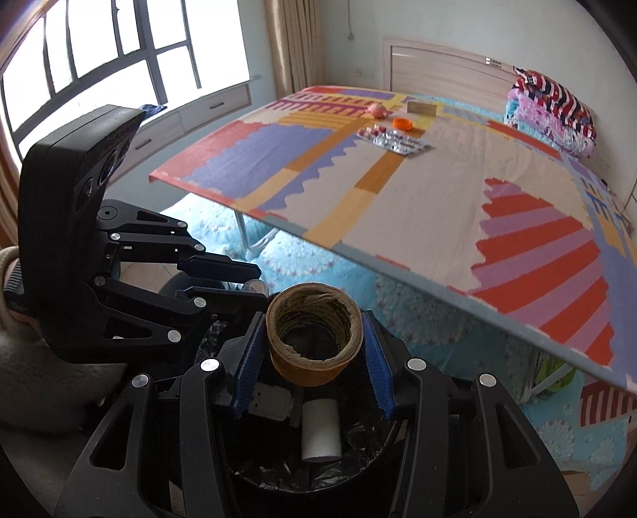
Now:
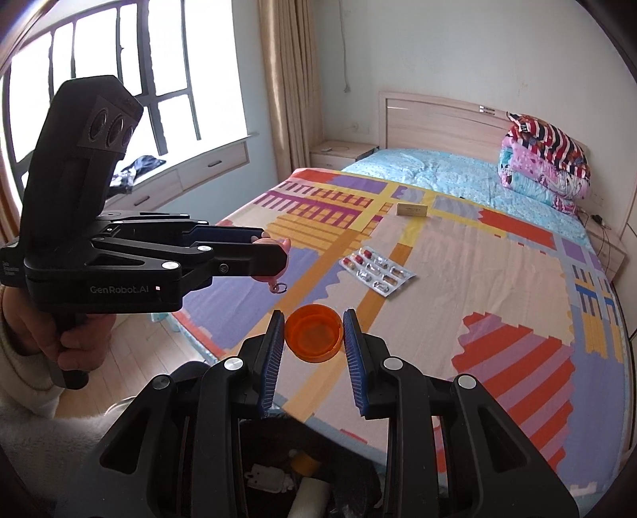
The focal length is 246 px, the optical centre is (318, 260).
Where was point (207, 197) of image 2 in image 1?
hidden
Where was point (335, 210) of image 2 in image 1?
[347, 107]
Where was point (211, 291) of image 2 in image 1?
[223, 163]
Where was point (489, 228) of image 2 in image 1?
[497, 132]
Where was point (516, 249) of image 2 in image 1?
[525, 149]
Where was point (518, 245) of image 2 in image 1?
[526, 148]
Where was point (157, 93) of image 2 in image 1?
[156, 46]
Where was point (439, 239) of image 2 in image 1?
[450, 129]
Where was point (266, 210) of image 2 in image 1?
[277, 111]
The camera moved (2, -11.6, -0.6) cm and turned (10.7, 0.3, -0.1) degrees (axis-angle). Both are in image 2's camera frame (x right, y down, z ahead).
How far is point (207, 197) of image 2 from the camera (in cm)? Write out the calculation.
In image 1: hidden, so can't triangulate
Depth by eye ≈ 146.9 cm
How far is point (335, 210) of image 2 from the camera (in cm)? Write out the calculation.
In image 1: (347, 107)
Lens distortion: too large to triangulate
Depth by eye ≈ 44.8 cm
